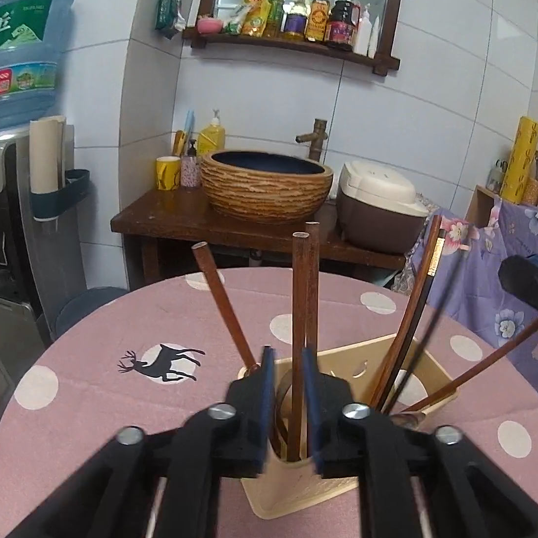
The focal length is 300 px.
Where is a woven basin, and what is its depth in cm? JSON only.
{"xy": [266, 184], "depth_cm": 68.1}
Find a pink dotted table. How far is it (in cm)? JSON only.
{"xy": [92, 390], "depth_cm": 28.0}
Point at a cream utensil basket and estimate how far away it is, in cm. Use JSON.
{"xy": [344, 367], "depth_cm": 21.4}
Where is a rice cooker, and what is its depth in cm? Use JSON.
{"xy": [379, 203], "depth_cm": 65.2}
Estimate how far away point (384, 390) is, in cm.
22.0
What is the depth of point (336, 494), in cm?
23.3
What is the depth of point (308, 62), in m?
0.86
